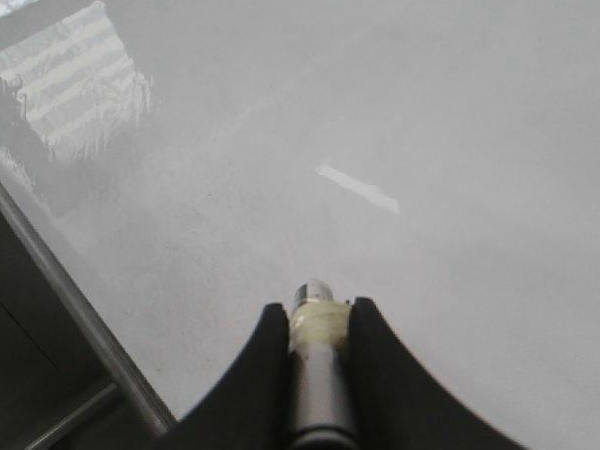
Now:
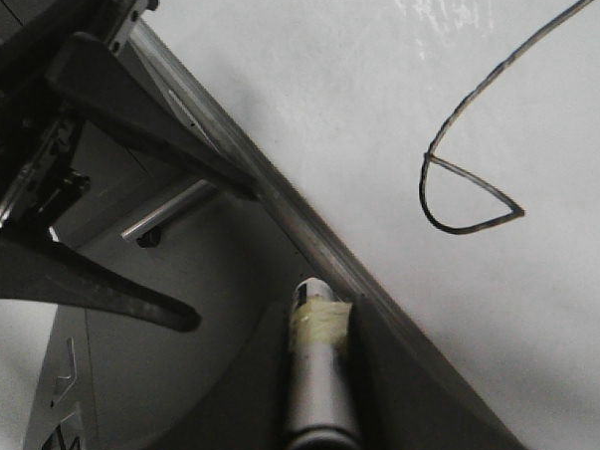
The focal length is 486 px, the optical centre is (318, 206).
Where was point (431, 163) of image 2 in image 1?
hidden
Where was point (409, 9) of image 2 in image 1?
[256, 267]
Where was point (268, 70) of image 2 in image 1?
[154, 306]
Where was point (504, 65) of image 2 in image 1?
hidden
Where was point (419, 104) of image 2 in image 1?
hidden
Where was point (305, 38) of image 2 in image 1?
[183, 282]
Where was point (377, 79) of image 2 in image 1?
[237, 319]
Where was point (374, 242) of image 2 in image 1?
out of view
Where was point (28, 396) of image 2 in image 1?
out of view
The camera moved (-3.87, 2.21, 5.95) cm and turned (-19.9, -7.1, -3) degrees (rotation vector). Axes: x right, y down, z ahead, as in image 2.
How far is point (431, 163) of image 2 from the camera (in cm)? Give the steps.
Match in image 1: hidden, so can't triangulate
Estimated depth ≈ 20.9 cm
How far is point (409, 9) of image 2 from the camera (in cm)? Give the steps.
Match in image 1: (256, 267)
Lens distortion: small
With the camera's turn undone = (256, 267) rotated by (19.9, 7.1, 3) degrees = (318, 94)
Disparity in x = 318 - 409 = -91 px
Pixels from centre = 318 - 318 = 0 px
Depth = (focal length · move right - pixels from centre · move ahead) / disparity = (486 · (-3.87) - 0 · 5.95) / (-91) = (-1880.82 - 0) / (-91) = -1880.82 / (-91) = 20.7 cm
